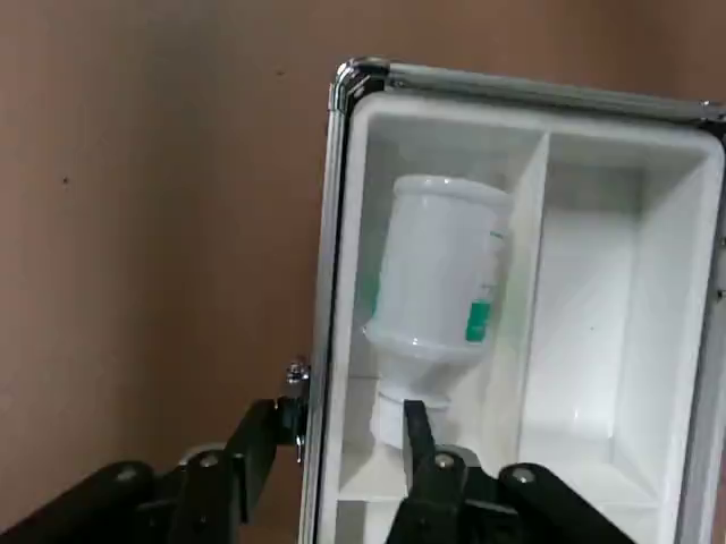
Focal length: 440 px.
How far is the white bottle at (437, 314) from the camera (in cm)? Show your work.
Actual span ≈ 4.3 cm
Edges: (376, 301), (489, 326)
Span in pixels = √((489 − 376)² + (326 − 301)²) = 116 px
Distance from the camera = focal length × actual span ÷ span in pixels = 440 × 4.3 ÷ 116 = 16.3 cm
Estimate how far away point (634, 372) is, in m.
0.195
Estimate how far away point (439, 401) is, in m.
0.163
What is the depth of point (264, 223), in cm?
26.4
